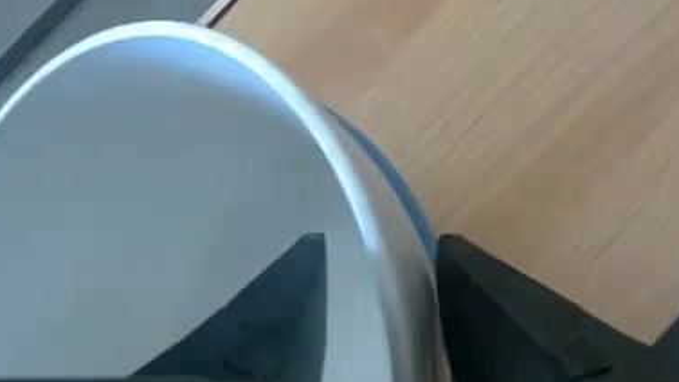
Quick one: depth of the surface at (204, 337)? Use mm.

approximately 67 mm

In the actual world, the surface at (469, 285) is how far from the surface at (89, 262)? Use mm.

approximately 112 mm

distance from camera to the surface at (44, 280)? Use mm.

approximately 153 mm

Compare the surface at (162, 332) with the surface at (469, 285): which one is closer to the camera?

the surface at (469, 285)

